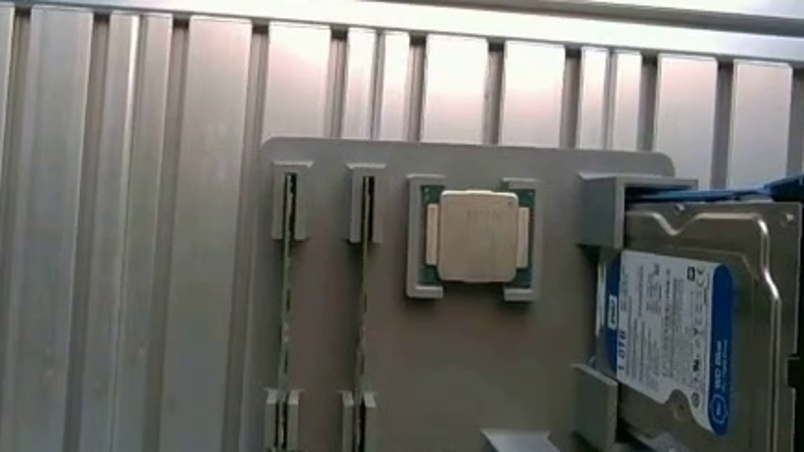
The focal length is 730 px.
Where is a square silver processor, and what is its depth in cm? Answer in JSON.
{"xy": [478, 219], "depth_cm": 34.6}
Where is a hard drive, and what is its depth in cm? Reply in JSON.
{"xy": [738, 378], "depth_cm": 23.9}
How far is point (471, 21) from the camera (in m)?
0.37
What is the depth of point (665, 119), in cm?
37.1
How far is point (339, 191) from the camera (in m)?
0.36
